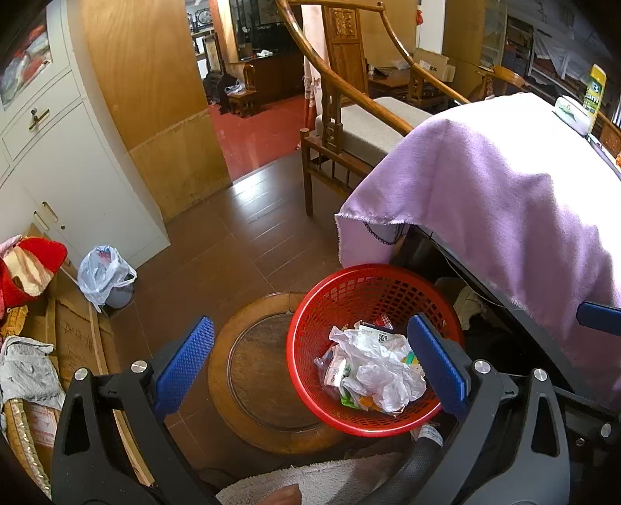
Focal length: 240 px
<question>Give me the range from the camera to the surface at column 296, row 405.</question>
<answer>About 35.5 centimetres from the camera.</answer>
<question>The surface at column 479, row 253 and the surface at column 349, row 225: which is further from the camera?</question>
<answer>The surface at column 349, row 225 is further away.</answer>
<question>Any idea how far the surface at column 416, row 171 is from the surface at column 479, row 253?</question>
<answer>About 8.5 centimetres, straight-line.</answer>
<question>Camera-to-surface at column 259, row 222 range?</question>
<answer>It's 119.3 centimetres away.</answer>
